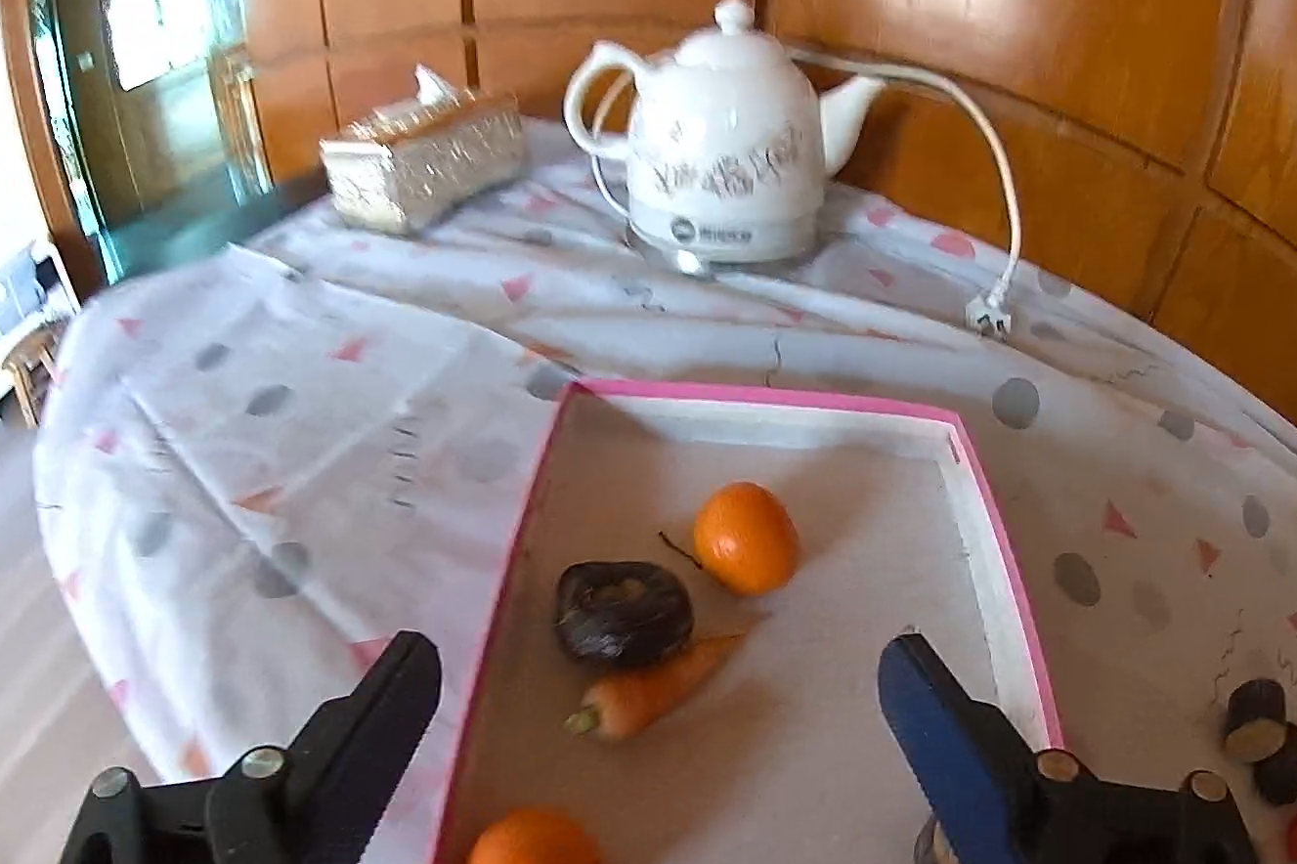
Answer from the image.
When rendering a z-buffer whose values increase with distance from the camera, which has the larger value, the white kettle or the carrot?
the white kettle
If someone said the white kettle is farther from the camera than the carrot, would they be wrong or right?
right
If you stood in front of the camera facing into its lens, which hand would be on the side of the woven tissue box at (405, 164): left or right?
right
